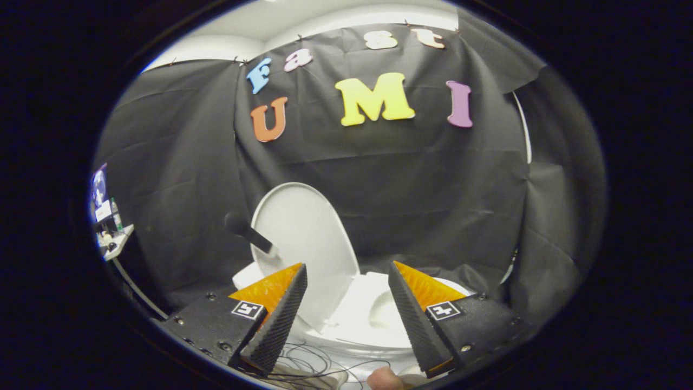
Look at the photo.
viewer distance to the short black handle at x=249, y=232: 9.0 inches
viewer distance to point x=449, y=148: 30.9 inches
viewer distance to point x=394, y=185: 37.3 inches
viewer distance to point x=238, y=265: 42.6 inches
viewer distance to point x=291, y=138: 40.5 inches
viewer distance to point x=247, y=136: 39.8 inches
